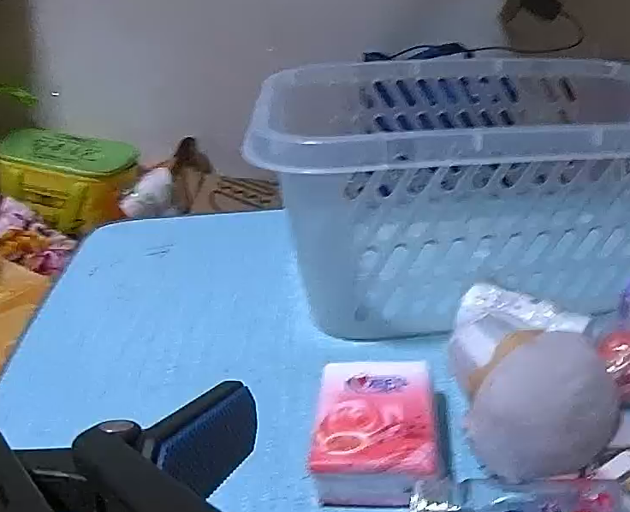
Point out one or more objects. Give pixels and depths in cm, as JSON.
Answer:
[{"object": "blue table", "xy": [163, 301], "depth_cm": 42.8}]

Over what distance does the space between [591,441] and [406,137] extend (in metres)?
0.16

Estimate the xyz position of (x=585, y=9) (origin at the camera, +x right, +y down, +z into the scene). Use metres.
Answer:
(0.478, -0.455, 1.026)

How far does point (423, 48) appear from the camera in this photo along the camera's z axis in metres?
1.09

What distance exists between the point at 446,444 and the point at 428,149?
0.459ft

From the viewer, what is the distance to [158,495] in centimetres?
8.0

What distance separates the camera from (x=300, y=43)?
111.1cm

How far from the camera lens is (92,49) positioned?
114.3 cm

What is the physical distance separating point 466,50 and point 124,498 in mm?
1119

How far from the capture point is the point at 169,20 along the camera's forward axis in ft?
3.64

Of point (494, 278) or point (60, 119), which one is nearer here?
point (494, 278)

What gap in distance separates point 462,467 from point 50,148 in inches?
42.78

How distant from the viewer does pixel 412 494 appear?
22.8 cm

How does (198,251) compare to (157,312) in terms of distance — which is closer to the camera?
(157,312)

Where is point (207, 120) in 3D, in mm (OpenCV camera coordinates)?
(-211, -254, 1192)

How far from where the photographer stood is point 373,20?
1.08m

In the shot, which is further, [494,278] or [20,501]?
[494,278]

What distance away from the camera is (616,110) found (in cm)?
44.6
